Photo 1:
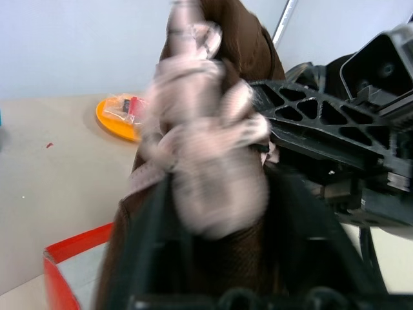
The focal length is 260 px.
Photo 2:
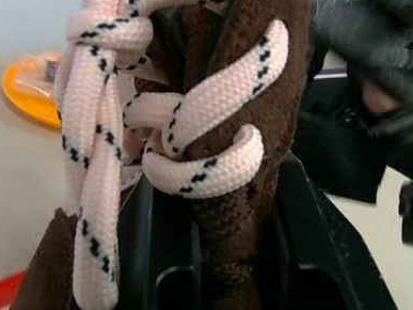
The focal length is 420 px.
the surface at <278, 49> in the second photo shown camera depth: 6 centimeters
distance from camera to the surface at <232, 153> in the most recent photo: 6 centimeters
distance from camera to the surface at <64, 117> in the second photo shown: 6 centimeters
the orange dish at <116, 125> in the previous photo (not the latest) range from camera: 49 centimeters
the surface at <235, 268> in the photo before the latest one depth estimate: 8 centimeters
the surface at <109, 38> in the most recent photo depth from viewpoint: 6 centimeters
